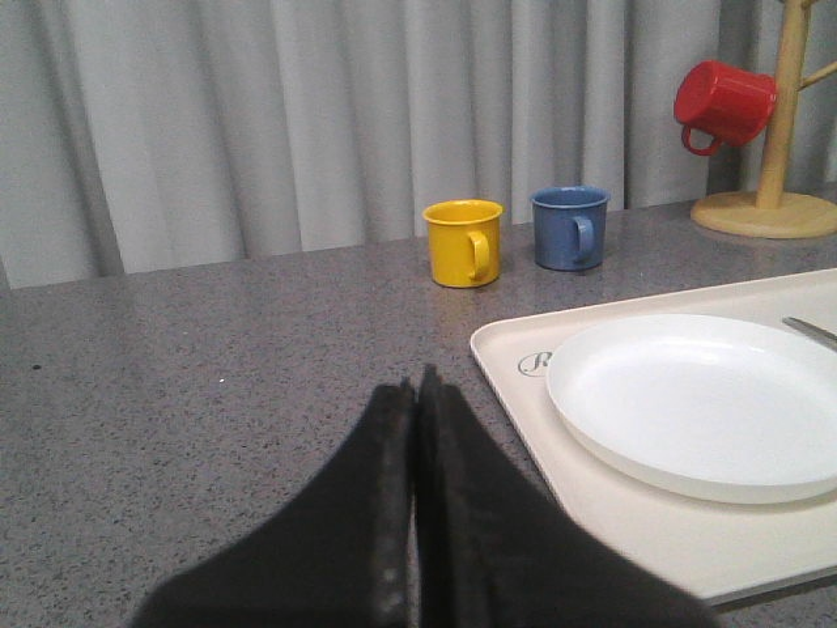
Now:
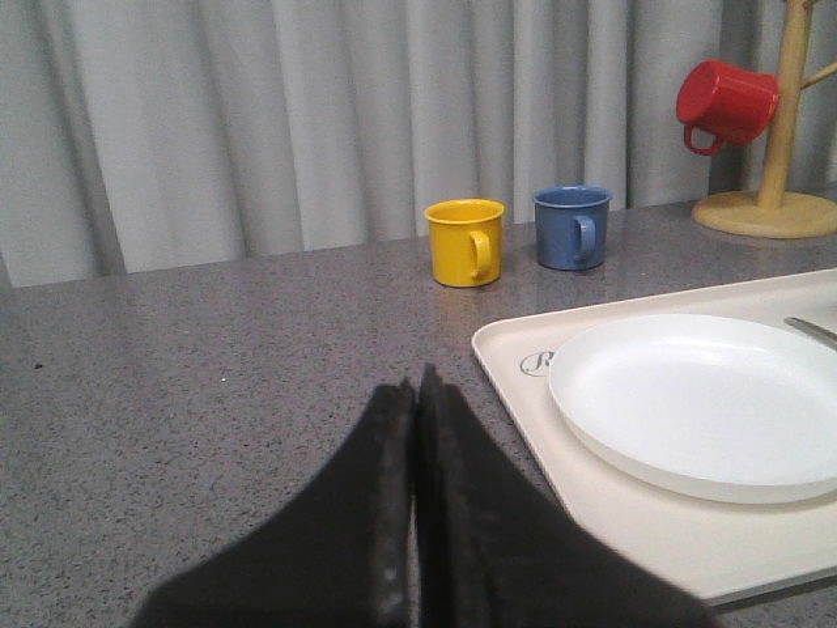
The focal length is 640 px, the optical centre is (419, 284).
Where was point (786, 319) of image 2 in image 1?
[784, 319]
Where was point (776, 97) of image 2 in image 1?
[773, 97]
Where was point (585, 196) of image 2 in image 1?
[583, 197]
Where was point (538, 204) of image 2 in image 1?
[536, 205]
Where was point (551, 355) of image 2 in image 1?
[549, 355]
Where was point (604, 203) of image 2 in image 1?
[602, 204]
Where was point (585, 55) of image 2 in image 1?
[583, 56]
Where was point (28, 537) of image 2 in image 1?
[25, 538]
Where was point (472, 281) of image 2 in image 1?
[471, 282]
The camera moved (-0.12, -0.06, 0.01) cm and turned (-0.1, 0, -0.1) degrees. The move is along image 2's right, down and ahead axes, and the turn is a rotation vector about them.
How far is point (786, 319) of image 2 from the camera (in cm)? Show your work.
Same point in image 1: (784, 319)
Lens distortion: small
Without the rotation = (784, 319) rotated by (0.1, 0, 0.1) degrees = (784, 319)
Disparity in x = 784 - 786 = -2 px, too small to triangulate
Depth by eye ≈ 50.4 cm
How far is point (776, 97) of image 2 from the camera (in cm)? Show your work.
Same point in image 1: (773, 97)
Lens distortion: small
Without the rotation = (773, 97) rotated by (0.1, 0, 0.1) degrees = (774, 96)
Disparity in x = 774 - 776 = -2 px, too small to triangulate
Depth by eye ≈ 64.7 cm
